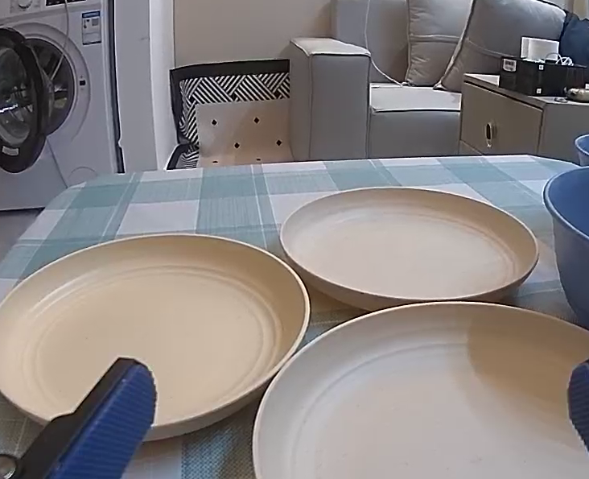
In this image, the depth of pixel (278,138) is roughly 2.2 m.
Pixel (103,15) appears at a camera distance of 1.4 m.
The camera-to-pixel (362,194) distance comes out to 0.4 m.
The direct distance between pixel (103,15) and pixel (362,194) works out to 1.4 m.
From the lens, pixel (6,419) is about 0.2 m away.
